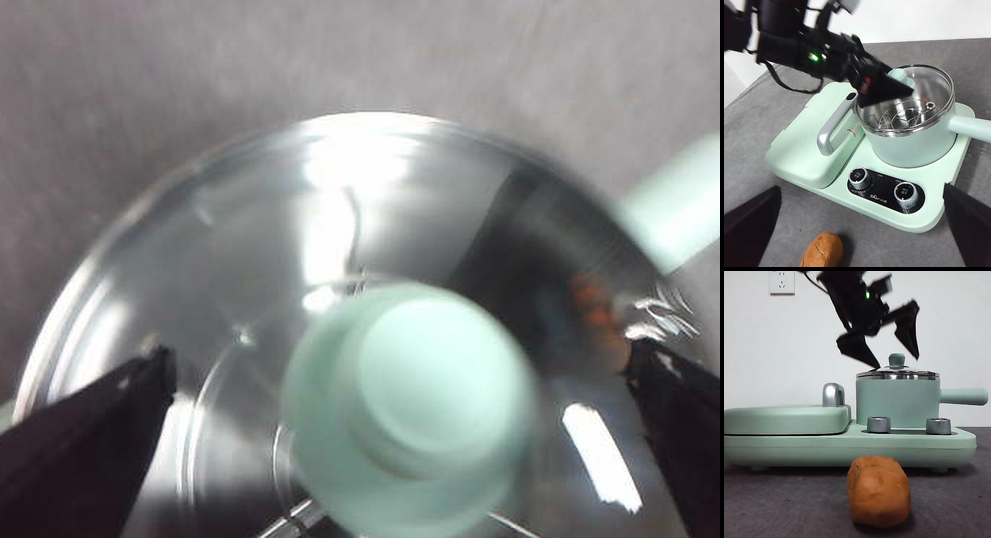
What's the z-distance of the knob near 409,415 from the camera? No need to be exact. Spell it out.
one hundred six millimetres

